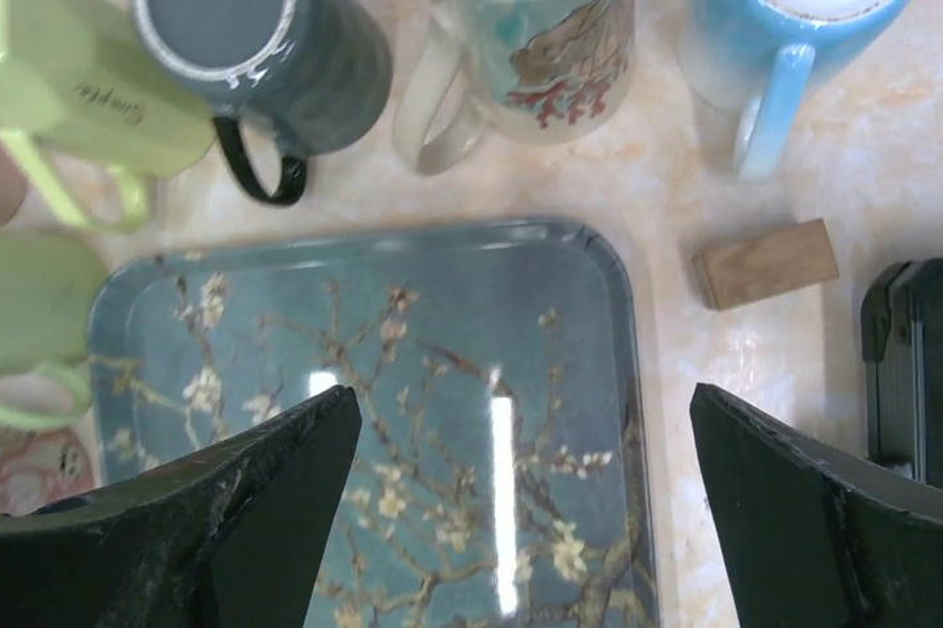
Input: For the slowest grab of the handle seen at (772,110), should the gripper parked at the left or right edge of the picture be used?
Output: left
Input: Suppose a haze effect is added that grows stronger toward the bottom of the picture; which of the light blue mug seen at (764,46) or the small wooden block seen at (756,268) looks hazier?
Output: the small wooden block
